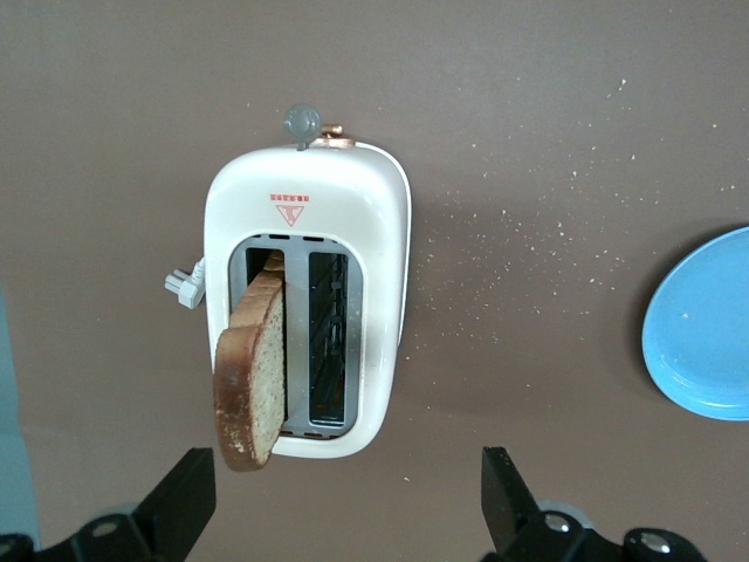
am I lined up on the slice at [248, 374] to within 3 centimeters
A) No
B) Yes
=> A) No
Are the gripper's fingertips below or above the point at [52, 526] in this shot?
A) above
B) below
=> A) above
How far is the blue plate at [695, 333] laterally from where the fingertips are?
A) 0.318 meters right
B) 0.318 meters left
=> A) 0.318 meters right
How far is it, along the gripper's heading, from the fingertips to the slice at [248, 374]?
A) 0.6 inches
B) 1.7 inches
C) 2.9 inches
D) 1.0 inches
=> C) 2.9 inches
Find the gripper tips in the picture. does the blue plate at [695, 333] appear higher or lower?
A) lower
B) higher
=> B) higher
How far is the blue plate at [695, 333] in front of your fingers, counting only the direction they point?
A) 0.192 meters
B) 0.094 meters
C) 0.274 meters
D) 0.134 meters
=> C) 0.274 meters
